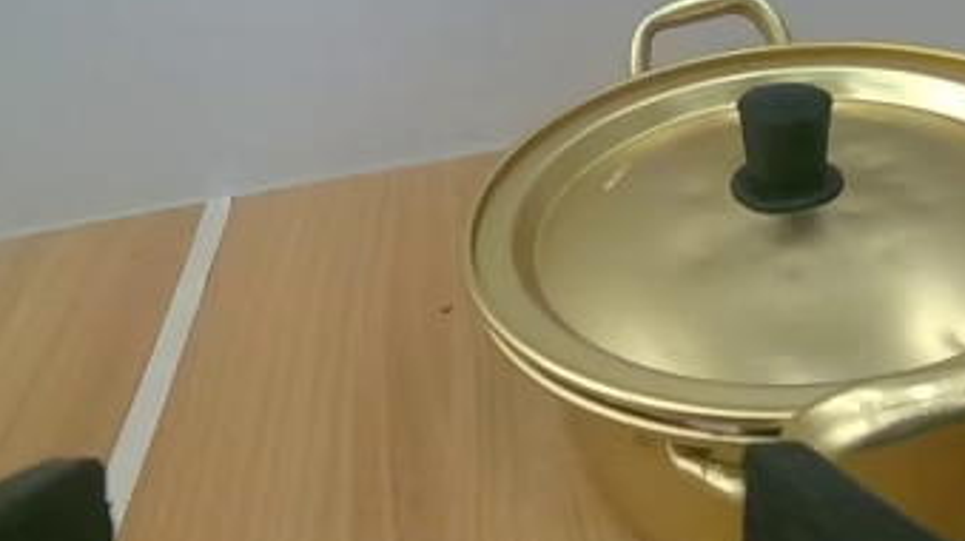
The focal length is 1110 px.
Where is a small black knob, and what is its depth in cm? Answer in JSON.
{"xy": [784, 177], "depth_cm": 27.2}
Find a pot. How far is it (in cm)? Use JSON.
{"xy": [866, 251], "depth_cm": 25.6}
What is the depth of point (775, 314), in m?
0.25
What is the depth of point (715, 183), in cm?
29.4
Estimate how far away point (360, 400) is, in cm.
36.5
